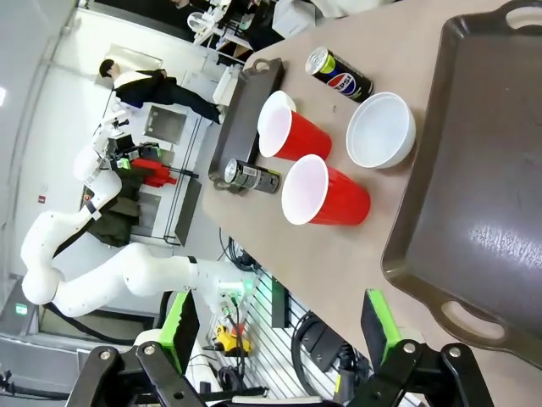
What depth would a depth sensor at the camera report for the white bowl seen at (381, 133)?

About 45.1cm

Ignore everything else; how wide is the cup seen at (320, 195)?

About 8.1cm

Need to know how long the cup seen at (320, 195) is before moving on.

About 12.5cm

